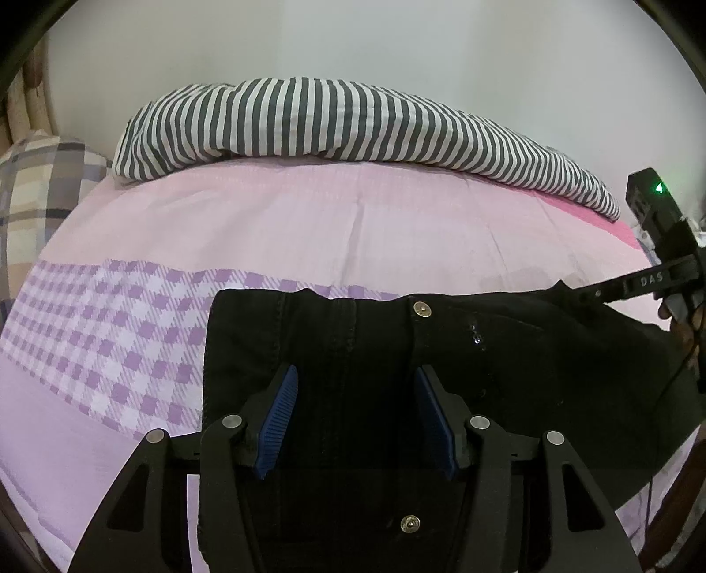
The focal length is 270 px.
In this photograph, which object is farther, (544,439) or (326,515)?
(326,515)

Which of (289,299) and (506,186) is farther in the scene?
(506,186)

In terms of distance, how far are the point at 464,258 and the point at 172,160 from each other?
372 mm

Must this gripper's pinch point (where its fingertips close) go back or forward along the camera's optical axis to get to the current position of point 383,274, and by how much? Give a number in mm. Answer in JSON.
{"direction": "forward", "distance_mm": 79}

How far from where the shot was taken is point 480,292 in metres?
0.214

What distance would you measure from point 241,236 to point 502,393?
22.7cm

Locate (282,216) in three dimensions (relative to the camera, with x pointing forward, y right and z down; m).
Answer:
(0.242, -0.068, -0.079)

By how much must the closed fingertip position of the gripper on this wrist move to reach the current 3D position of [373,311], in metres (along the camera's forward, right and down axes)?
(0.000, 0.009, -0.029)

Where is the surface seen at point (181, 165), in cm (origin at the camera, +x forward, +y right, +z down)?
(27.8, -23.1, -18.0)

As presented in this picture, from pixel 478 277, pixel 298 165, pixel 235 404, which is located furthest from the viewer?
pixel 298 165

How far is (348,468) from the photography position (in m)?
0.098

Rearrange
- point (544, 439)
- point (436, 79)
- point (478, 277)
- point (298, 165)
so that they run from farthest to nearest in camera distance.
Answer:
point (436, 79), point (298, 165), point (478, 277), point (544, 439)

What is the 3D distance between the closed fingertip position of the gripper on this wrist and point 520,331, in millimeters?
99

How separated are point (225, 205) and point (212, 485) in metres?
0.262

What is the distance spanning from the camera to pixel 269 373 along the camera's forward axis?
0.115 meters

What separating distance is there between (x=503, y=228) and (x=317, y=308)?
264 mm

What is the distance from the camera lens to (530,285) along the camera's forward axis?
0.229m

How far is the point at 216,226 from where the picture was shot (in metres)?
0.225

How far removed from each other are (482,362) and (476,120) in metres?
0.390

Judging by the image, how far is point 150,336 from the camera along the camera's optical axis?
0.151 metres

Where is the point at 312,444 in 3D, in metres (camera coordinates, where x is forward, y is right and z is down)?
(0.102, -0.018, 0.061)

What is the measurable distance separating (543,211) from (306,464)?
1.478 ft

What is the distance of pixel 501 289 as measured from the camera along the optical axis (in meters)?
0.219

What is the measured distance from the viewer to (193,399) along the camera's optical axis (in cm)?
13.2

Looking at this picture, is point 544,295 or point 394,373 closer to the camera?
point 394,373

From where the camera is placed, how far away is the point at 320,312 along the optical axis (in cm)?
13.0

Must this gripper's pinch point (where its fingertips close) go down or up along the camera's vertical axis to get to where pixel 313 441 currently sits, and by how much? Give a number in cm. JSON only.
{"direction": "down", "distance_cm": 2.5}
